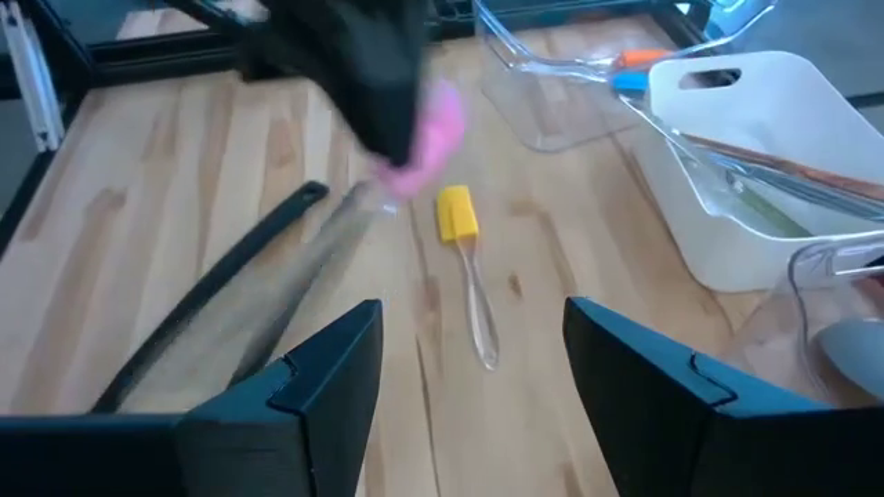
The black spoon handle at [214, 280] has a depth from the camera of thirty-five centimetres.
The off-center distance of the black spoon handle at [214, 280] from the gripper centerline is nineteen centimetres to the left.
